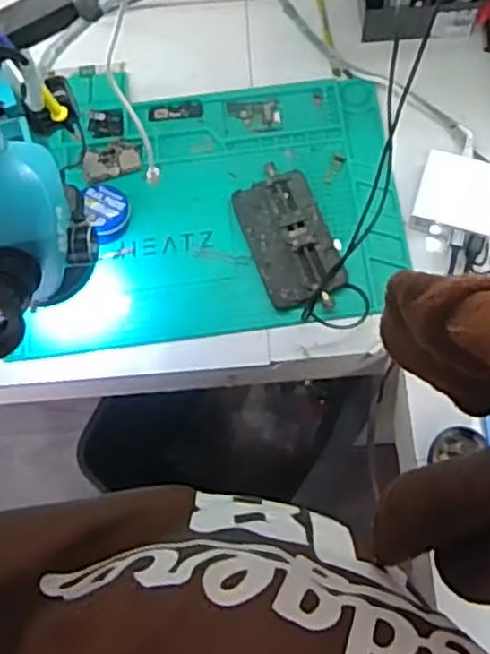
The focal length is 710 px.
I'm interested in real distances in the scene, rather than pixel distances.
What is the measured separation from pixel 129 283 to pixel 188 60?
1.023 ft

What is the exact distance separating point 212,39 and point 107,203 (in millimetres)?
275

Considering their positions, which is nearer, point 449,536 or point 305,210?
point 449,536

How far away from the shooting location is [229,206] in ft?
2.650

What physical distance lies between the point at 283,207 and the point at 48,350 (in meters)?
0.297

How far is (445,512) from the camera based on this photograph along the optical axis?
37.8 centimetres

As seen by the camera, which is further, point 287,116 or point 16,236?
point 287,116

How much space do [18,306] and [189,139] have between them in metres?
0.410

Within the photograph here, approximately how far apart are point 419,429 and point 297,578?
1.400ft

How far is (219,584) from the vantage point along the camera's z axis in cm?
29.4

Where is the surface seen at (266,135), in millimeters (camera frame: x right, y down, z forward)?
(26, -229, 829)

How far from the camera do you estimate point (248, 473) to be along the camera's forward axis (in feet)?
4.472

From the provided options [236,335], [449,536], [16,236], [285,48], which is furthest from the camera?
[285,48]

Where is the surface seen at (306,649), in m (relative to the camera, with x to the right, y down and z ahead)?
(0.023, 0.117, 0.277)

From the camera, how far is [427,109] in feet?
2.675

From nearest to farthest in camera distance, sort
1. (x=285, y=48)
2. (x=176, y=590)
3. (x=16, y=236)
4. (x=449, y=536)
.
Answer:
1. (x=176, y=590)
2. (x=449, y=536)
3. (x=16, y=236)
4. (x=285, y=48)

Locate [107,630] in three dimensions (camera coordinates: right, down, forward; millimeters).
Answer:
(-45, 99, 254)

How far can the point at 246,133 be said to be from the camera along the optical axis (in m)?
0.832

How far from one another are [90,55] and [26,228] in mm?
444

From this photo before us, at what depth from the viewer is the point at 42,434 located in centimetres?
149.3

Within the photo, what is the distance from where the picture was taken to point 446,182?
2.508 feet

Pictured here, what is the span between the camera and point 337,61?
846 millimetres

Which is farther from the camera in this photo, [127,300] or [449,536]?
[127,300]
